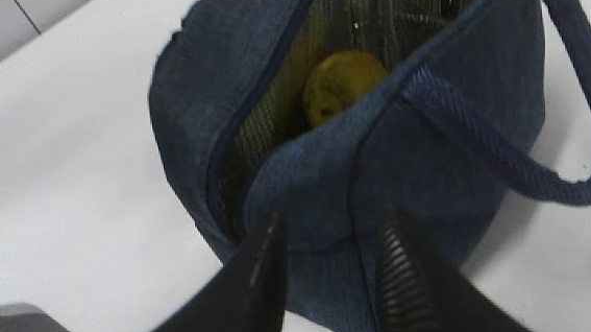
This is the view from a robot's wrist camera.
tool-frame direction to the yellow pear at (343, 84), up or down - down
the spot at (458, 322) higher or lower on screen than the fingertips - lower
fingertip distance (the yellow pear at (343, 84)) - 22.4 centimetres
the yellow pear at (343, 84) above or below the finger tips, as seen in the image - above
